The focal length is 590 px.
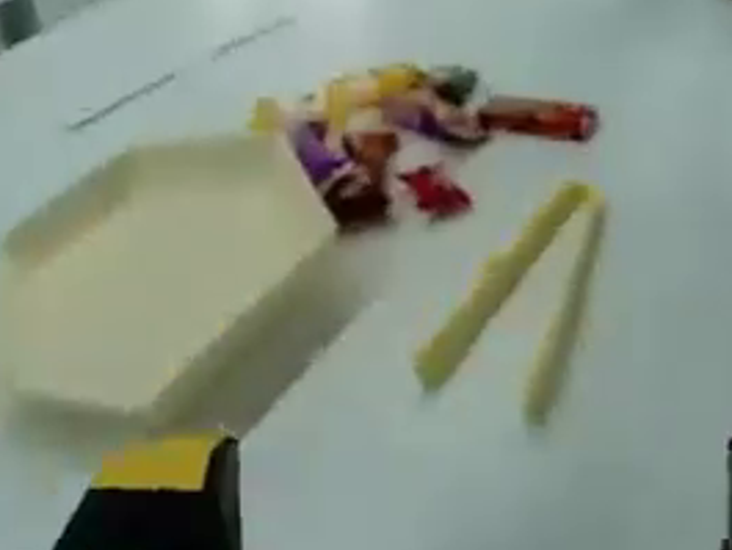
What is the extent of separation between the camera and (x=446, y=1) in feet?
1.969

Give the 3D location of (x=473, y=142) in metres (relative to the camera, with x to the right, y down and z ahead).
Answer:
(0.068, -0.084, 0.359)

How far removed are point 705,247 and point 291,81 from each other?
0.365m

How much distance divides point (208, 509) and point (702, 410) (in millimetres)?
182

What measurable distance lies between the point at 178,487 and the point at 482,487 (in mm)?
124

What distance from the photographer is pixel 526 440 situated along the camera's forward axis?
0.201m

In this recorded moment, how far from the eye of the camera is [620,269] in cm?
25.4

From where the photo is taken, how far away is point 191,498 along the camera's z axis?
0.311 ft

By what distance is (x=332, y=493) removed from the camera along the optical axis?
20.1 cm

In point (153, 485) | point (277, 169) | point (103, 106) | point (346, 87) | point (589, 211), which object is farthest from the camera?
point (103, 106)

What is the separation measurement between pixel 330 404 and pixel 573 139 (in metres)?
0.227

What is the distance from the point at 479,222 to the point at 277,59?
0.330m

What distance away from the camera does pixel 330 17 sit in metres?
0.611

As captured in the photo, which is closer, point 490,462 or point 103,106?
point 490,462

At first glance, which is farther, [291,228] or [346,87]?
[346,87]

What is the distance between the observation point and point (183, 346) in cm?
26.0

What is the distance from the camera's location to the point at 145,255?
317mm

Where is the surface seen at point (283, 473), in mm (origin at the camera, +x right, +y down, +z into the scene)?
(-33, 75, 210)

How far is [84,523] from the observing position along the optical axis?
0.279ft

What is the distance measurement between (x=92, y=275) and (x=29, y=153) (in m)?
0.262

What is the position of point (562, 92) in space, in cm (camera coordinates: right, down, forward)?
(14.2, -13.2, 39.4)

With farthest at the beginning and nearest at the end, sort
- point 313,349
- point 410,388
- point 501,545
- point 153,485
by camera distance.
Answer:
point 313,349
point 410,388
point 501,545
point 153,485

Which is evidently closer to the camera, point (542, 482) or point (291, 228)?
point (542, 482)
